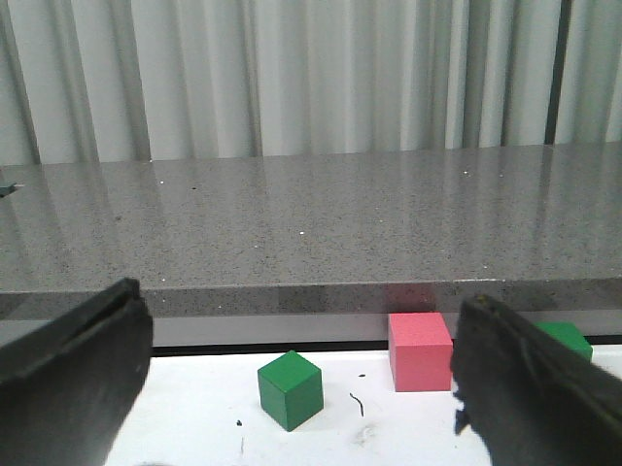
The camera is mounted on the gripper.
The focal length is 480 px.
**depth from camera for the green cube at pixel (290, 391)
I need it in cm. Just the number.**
46.3

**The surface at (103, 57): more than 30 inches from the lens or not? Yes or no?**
Yes.

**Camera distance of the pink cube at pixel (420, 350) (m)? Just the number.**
0.500

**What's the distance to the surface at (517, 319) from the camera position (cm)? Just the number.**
8.8

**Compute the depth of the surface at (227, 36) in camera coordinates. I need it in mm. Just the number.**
1088

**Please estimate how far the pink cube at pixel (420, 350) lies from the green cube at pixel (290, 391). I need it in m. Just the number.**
0.142

